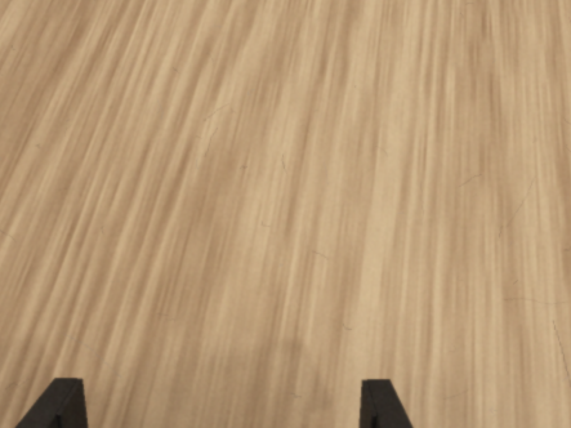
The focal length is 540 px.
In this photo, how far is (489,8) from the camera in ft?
0.770

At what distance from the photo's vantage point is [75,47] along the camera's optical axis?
0.722 feet

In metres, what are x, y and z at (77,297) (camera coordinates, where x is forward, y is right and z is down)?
(0.170, -0.066, 0.026)

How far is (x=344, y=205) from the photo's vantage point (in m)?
0.188

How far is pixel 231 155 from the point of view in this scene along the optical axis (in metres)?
0.197

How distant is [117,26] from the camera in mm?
226

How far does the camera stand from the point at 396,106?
0.685 feet

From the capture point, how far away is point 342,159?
19.7 cm

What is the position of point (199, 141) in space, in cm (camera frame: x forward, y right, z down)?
(19.9, -3.2, -2.6)

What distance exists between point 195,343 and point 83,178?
0.073m

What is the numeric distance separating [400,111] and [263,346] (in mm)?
103

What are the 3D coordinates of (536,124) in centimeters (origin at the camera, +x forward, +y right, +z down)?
(20.6, 9.3, -3.3)

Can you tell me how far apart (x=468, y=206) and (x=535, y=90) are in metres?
0.061

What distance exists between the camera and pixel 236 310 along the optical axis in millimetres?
169

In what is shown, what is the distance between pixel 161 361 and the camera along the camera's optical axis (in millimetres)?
161
